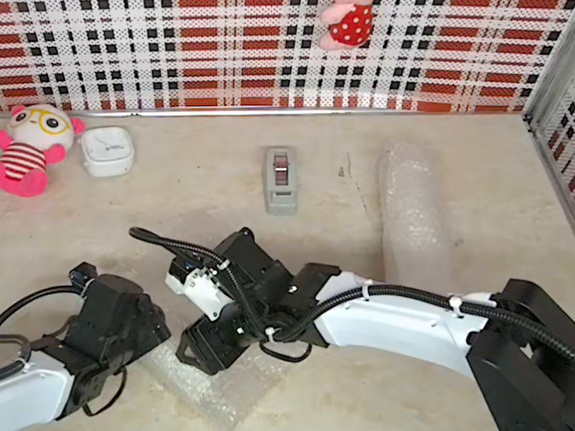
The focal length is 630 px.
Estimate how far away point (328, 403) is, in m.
0.879
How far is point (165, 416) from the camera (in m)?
0.869
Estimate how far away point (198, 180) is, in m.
1.142
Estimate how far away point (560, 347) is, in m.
0.453
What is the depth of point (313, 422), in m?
0.867
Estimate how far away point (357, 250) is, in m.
1.042
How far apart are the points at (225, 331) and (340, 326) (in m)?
0.203
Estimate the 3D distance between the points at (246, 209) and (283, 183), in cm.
8.0
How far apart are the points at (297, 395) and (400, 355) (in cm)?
34.4
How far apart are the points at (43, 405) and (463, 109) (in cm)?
99.9
